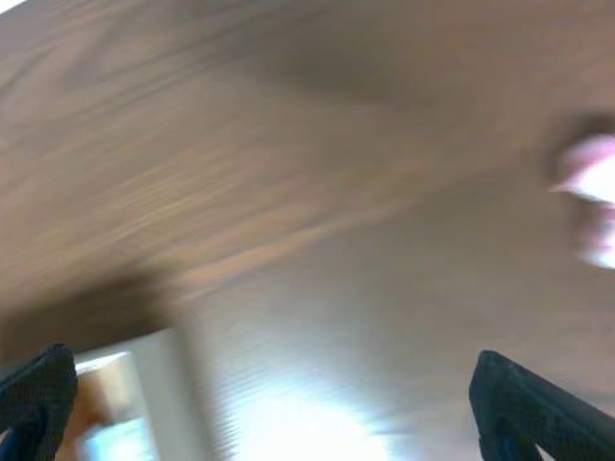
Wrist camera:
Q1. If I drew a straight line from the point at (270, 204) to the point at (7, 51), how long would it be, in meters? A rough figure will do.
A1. That's roughly 0.31 m.

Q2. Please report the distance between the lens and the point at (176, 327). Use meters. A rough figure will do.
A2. That's 0.37 m.

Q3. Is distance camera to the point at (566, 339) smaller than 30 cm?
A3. Nope.

